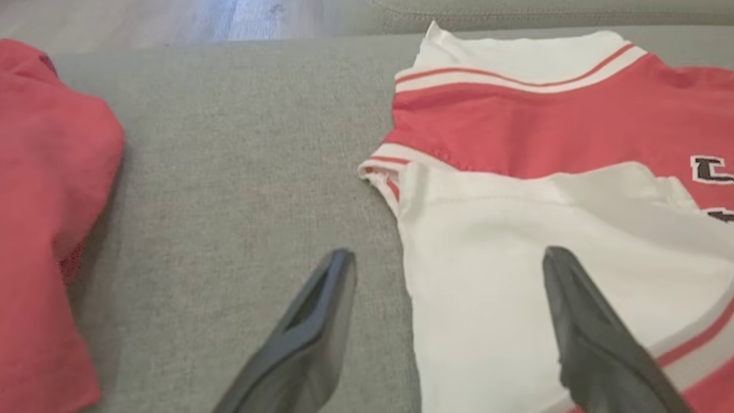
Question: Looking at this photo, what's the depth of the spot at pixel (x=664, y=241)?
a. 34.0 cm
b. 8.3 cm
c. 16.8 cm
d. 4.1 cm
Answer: c. 16.8 cm

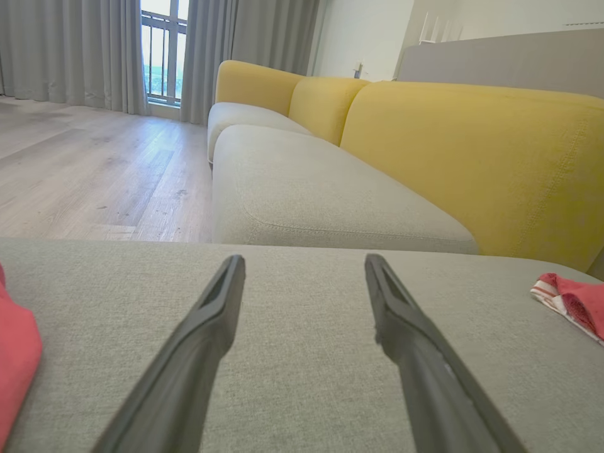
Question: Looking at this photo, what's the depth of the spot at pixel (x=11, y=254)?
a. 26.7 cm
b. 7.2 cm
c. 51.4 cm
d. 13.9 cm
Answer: a. 26.7 cm

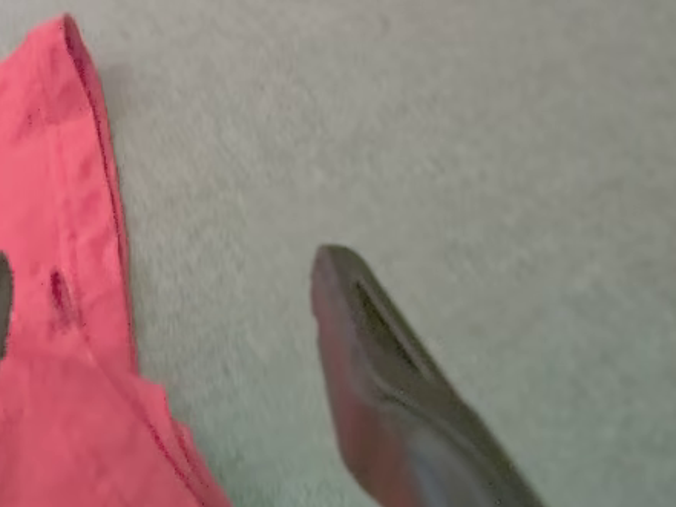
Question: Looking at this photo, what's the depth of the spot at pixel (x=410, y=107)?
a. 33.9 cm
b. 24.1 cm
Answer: b. 24.1 cm

